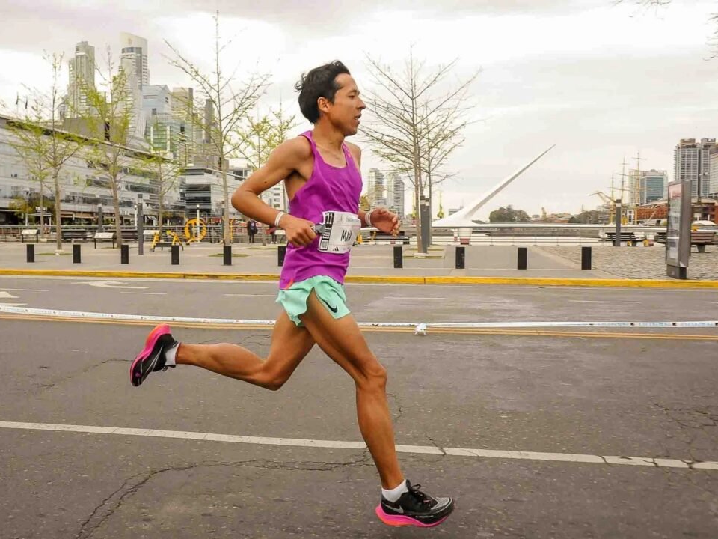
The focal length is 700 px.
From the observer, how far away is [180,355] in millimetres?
3495

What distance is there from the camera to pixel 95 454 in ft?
12.4

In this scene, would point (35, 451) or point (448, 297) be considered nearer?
point (35, 451)

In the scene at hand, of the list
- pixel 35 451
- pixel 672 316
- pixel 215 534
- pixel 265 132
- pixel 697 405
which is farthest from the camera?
pixel 265 132

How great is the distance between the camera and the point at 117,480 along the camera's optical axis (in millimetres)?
3387

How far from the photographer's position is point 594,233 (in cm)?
6649

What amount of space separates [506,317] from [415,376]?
392 centimetres

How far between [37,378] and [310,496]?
11.2 ft

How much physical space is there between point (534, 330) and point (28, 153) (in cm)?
3540

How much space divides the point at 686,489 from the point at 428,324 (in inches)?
206

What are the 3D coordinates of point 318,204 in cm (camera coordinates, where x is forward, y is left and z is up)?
(313, 18, 29)

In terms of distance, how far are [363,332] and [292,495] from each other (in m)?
4.61

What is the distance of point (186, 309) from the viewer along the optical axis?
10.2 meters

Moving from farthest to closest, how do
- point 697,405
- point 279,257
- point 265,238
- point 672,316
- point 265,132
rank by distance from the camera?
point 265,238 > point 265,132 > point 279,257 > point 672,316 > point 697,405

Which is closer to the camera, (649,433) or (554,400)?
(649,433)

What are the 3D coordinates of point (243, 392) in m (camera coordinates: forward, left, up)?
(5.16, 0.85, -0.91)

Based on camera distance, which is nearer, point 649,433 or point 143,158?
point 649,433

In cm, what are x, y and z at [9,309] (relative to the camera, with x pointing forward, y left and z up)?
(970, 486, -56)

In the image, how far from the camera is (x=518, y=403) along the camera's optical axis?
481 centimetres

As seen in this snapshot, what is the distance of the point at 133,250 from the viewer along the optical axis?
1230 inches

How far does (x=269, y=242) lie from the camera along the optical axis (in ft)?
146

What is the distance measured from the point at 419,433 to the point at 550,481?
97cm

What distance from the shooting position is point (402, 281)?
51.5ft
